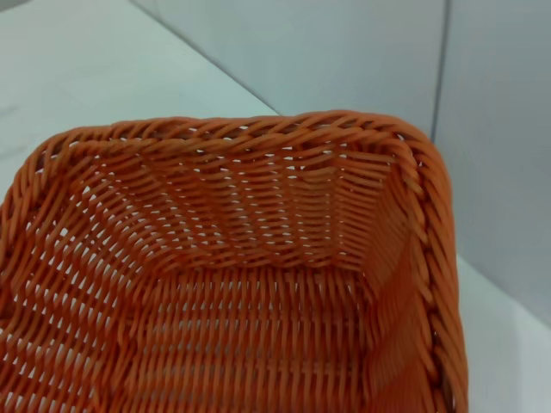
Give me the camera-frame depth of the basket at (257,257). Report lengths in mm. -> It's roughly 346 mm from the lens.
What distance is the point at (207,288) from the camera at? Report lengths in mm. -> Estimated at 347 mm.
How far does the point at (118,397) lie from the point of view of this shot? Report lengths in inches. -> I'd estimate 11.7 in.
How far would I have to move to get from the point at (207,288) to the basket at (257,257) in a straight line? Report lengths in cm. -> Just about 3.9 cm.
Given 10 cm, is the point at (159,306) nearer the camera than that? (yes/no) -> No
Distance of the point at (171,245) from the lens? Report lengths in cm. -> The camera is 34.6 cm from the point at (171,245).
